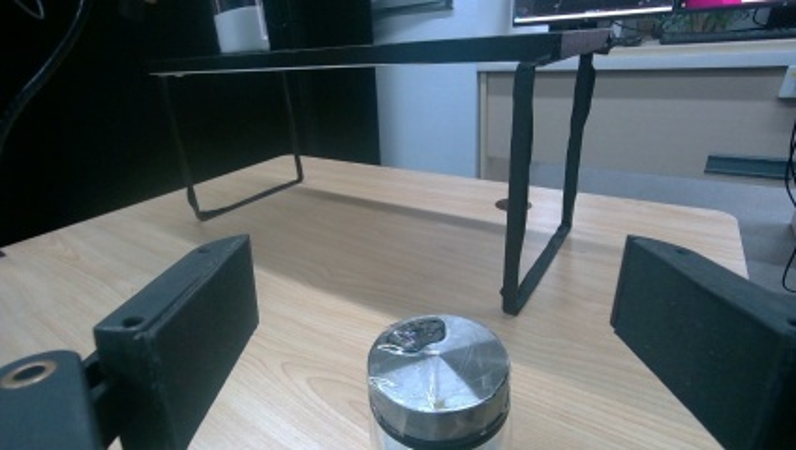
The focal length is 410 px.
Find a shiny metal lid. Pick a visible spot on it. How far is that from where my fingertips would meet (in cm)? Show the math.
Where the fingertips would meet: at (429, 248), depth ≈ 11.2 cm
Shiny metal lid: at (438, 359), depth ≈ 17.9 cm
Ahead = object depth - fingertip depth = 17.9 - 11.2 = 6.7 cm
Right of the fingertips ≈ 0.9 cm
Down from the fingertips ≈ 5.2 cm
Distance = sqrt(ahead^2 + right^2 + down^2) = sqrt(6.7^2 + 0.9^2 + 5.2^2) = 8.5 cm
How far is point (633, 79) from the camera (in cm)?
151.9
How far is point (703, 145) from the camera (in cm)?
144.5
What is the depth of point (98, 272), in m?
0.545
